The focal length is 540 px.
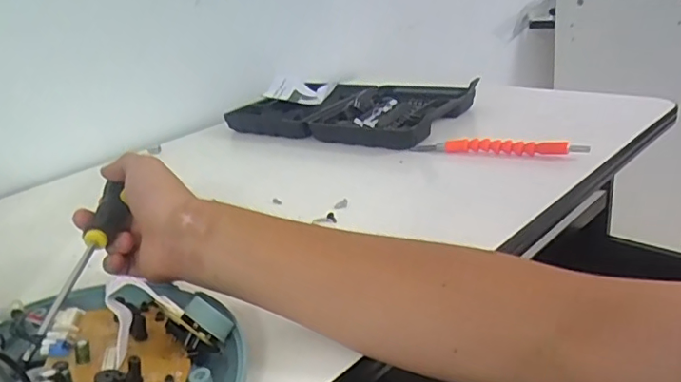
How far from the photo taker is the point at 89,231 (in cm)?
40.8

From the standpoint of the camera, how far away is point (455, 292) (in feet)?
1.054

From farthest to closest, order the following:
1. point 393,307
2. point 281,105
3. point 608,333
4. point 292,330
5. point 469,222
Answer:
point 281,105, point 469,222, point 292,330, point 393,307, point 608,333

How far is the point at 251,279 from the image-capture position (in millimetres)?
354

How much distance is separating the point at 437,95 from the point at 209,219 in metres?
0.497

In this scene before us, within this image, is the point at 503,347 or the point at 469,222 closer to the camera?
the point at 503,347

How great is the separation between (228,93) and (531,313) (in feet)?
2.585

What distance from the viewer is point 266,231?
1.188ft

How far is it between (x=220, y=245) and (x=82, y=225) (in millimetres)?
133

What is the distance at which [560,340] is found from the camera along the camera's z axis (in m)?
0.299

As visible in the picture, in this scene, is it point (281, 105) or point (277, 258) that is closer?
point (277, 258)

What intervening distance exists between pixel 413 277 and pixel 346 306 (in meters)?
0.046

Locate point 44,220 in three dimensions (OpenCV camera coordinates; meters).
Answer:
(-0.326, 0.033, 0.598)

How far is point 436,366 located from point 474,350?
2.7 centimetres

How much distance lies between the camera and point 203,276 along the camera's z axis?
1.208 feet

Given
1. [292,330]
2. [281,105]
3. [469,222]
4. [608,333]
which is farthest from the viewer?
[281,105]

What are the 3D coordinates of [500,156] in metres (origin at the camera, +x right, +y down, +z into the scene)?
(0.182, -0.039, 0.618)

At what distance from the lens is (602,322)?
0.959 ft

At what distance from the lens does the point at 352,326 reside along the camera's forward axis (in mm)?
337

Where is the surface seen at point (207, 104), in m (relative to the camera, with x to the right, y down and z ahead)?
(-0.251, -0.164, 1.027)

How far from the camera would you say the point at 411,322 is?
1.060 feet
